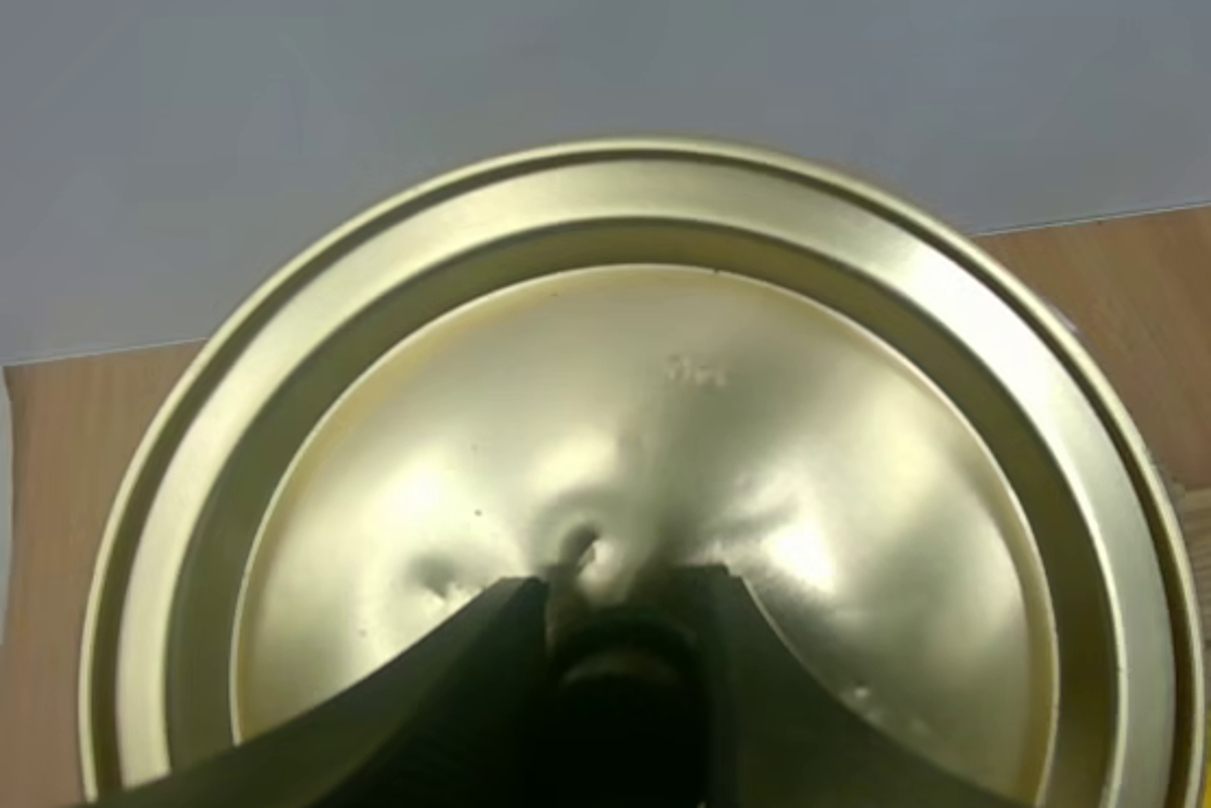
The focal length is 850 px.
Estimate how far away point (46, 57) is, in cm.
22.4
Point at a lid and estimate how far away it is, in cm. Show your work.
Pixel: (617, 362)
Endpoints: (147, 441), (1184, 557)
Size in pixels = √((1184 − 147)² + (557 − 441)²) = 1043 px
Real size ≈ 16.3 cm
Distance from the camera = focal length × real size ÷ size in pixels = 850 × 16.3 ÷ 1043 = 13.3 cm
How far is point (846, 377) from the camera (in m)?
0.14
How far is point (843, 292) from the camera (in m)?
0.14
